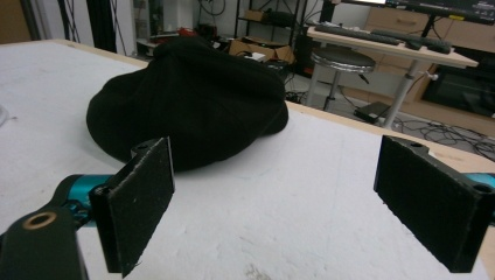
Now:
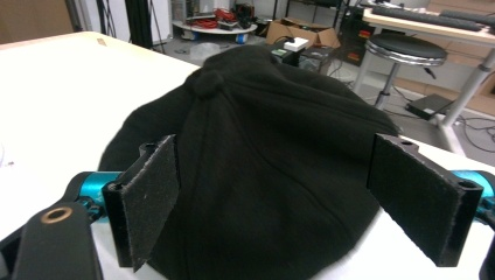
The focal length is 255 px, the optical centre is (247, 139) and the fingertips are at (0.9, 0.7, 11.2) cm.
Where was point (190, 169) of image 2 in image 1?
[149, 92]
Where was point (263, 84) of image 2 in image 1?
[196, 50]
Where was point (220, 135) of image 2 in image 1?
[168, 76]
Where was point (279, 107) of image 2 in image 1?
[203, 62]
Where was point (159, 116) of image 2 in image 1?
[127, 77]
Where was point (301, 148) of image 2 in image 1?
[219, 87]
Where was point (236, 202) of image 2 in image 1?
[176, 109]
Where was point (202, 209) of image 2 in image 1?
[155, 110]
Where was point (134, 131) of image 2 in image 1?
[112, 87]
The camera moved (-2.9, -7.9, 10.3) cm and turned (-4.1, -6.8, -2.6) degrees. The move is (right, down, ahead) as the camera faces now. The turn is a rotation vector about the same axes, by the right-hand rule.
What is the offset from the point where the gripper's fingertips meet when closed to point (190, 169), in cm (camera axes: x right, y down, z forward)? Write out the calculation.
In image 1: (149, 92)
Lens distortion: small
With the camera's turn undone = (149, 92) rotated by (4.1, 6.8, 2.6) degrees = (184, 71)
Shift in y = 71 - 169 = -98 px
Pixels from centre = 71 - 139 = -68 px
Depth = (focal length * move down - pixels from centre * move ahead) / shift = (255 * (-7.9) - (-68) * 10.3) / (-98) = (-2014.5 - (-700.4)) / (-98) = -1314.1 / (-98) = 13.4 cm
Right of the camera = (x - centre x) * depth / focal length = (190 - 247) * 13.4 / 255 = -3.0 cm
Down from the camera = (y - centre y) * depth / focal length = (169 - 139) * 13.4 / 255 = 1.6 cm
From the fingertips = (right, down, depth) - fingertips = (-3.0, 1.6, 13.4) - (0.9, 0.7, 11.2) = (-3.9, 0.9, 2.2) cm
Would closing now pinch that exact spot? no
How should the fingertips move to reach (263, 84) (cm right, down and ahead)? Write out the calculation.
In image 1: (196, 50)
Lens distortion: small
With the camera's turn undone = (196, 50) rotated by (4.1, 6.8, 2.6) degrees = (230, 29)
Shift in y = 29 - 84 = -55 px
Pixels from centre = 29 - 139 = -110 px
Depth = (focal length * move down - pixels from centre * move ahead) / shift = (255 * (-7.9) - (-110) * 10.3) / (-55) = (-2014.5 - (-1133)) / (-55) = -881.5 / (-55) = 16.0 cm
Right of the camera = (x - centre x) * depth / focal length = (263 - 247) * 16.0 / 255 = 1.0 cm
Down from the camera = (y - centre y) * depth / focal length = (84 - 139) * 16.0 / 255 = -3.5 cm
From the fingertips = (right, down, depth) - fingertips = (1.0, -3.5, 16.0) - (0.9, 0.7, 11.2) = (0.1, -4.2, 4.8) cm
Would closing now pinch that exact spot? no
